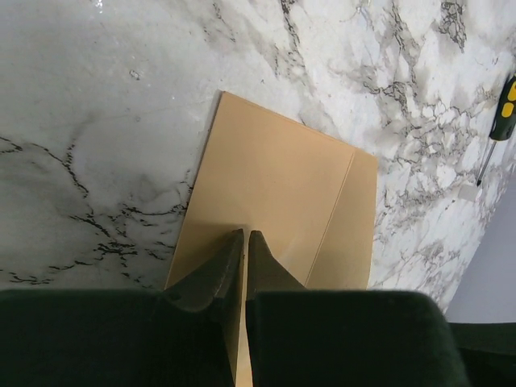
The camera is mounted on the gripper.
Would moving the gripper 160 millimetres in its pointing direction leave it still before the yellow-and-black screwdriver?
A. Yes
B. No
A
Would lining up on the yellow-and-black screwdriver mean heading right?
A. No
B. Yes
B
